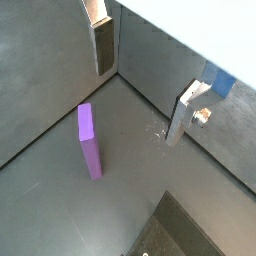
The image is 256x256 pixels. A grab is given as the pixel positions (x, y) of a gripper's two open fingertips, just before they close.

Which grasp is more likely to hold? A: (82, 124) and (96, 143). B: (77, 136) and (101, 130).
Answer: B

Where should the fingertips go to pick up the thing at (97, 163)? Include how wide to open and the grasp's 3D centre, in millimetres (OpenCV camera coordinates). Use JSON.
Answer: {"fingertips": [[76, 139], [102, 133]], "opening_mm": 43, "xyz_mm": [-58, 9, 256]}

